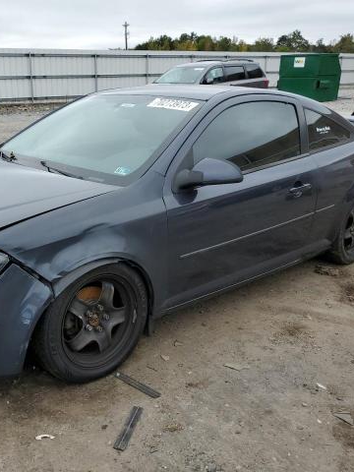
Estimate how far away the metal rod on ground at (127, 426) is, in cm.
252.5
